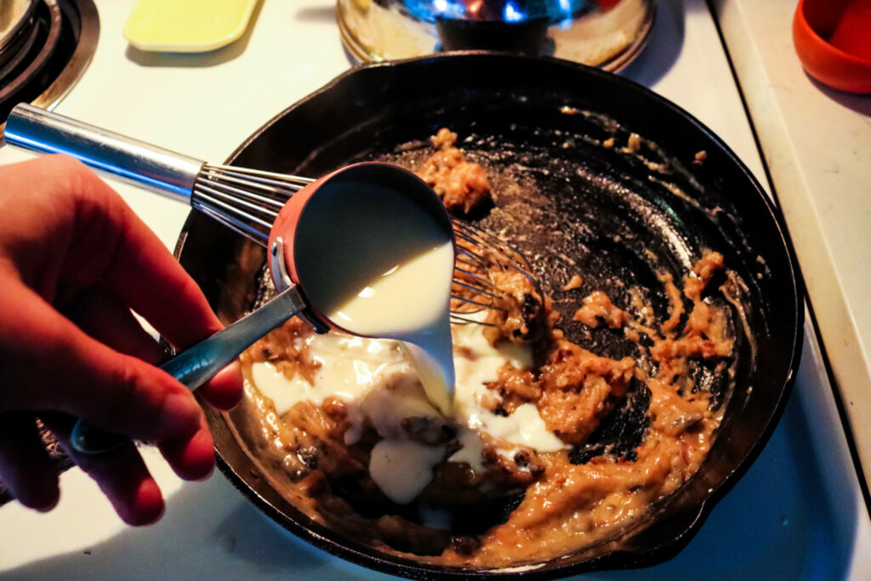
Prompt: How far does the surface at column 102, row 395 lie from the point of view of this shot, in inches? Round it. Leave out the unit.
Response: 8

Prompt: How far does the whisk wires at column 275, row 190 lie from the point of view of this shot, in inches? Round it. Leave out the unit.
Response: 12

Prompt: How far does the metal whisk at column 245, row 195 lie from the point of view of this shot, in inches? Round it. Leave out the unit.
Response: 12

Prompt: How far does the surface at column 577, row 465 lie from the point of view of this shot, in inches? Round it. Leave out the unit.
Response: 12

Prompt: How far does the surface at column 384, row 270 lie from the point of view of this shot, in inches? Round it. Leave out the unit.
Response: 11

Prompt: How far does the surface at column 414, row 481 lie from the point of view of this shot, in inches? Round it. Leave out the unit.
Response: 12

